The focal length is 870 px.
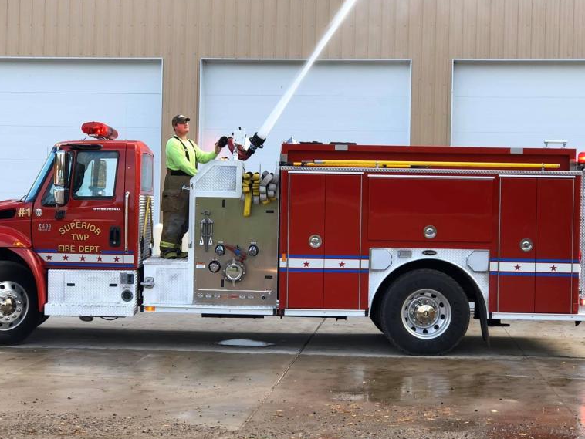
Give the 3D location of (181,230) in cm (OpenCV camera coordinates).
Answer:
(-131, 13, 1023)

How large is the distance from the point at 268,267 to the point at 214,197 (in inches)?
39.7

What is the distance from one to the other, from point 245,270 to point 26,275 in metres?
2.56

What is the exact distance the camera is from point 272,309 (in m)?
9.83

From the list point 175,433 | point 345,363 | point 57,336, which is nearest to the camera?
point 175,433

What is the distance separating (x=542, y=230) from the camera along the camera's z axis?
972 cm

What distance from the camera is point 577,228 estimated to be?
9702 millimetres

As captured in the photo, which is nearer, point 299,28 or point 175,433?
point 175,433

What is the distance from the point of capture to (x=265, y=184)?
9729 mm

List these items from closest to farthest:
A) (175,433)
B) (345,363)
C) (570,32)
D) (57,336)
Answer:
1. (175,433)
2. (345,363)
3. (57,336)
4. (570,32)

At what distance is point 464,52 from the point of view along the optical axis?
14908 mm

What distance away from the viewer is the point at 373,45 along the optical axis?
49.3 feet

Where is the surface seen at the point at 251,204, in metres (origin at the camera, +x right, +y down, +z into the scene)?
(-0.46, -0.17, 9.89)

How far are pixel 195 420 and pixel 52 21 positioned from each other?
10.9m

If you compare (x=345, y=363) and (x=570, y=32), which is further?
(x=570, y=32)

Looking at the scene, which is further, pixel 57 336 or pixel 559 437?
pixel 57 336

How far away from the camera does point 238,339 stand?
11.1 m

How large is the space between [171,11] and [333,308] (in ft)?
25.1

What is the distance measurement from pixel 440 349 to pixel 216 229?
112 inches

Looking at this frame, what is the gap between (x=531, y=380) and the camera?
27.8ft

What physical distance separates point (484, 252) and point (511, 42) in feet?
20.5

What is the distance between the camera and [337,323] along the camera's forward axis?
13124 millimetres

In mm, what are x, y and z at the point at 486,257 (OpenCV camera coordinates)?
(2158, 421, 9748)
